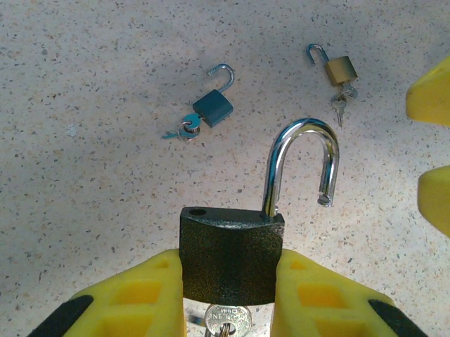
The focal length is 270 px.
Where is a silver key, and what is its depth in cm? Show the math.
Pixel: (219, 316)
Endpoints: (204, 320), (252, 320)
Size in pixels = 252 - 204 = 48 px
True size ~ 1.6 cm
Depth = focal length * true size / size in pixels = 270 * 1.6 / 48 = 9.0 cm
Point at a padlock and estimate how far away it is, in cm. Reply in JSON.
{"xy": [230, 247], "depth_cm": 8.0}
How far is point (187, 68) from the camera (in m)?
0.24
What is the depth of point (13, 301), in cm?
17.6
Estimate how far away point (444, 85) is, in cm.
11.4
